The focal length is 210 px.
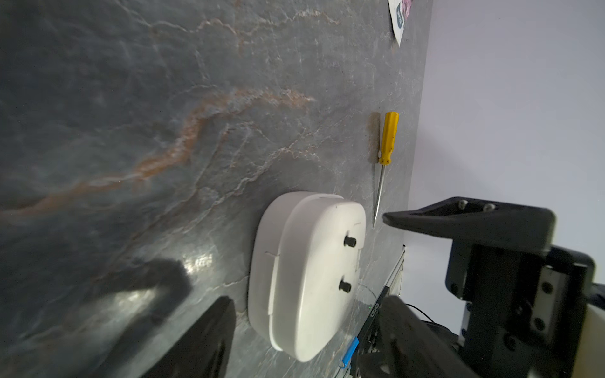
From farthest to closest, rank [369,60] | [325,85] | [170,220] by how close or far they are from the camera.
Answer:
1. [369,60]
2. [325,85]
3. [170,220]

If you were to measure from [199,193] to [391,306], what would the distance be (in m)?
0.092

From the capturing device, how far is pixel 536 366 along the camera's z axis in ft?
0.329

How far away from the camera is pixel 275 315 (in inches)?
4.55

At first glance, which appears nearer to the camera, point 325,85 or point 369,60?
point 325,85

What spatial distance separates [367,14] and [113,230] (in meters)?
0.262

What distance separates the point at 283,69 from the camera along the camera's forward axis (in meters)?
0.130

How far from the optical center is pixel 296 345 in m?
0.112

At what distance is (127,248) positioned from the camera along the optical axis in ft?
0.258

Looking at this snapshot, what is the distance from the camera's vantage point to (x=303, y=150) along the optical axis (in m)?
0.157

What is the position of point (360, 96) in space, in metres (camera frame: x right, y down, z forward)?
(0.063, -0.093, 0.229)

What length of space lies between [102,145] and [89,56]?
0.025 metres

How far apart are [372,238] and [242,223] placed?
26.5cm

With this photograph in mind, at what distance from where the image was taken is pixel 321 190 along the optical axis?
187 mm

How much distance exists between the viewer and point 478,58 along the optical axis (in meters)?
0.498

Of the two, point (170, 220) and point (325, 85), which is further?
point (325, 85)

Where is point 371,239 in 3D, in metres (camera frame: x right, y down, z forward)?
(0.107, 0.074, 0.333)

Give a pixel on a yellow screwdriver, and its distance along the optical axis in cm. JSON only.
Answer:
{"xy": [388, 136], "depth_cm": 29.0}

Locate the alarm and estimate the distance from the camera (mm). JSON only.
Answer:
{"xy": [307, 278], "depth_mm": 109}
